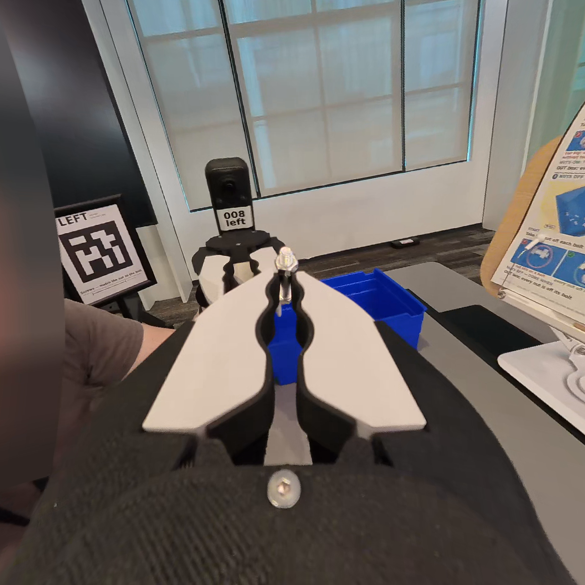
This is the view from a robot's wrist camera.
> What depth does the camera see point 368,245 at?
3.240 m
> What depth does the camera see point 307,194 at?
2.920 m
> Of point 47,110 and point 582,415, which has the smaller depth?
Point 582,415
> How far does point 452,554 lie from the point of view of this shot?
0.044 m
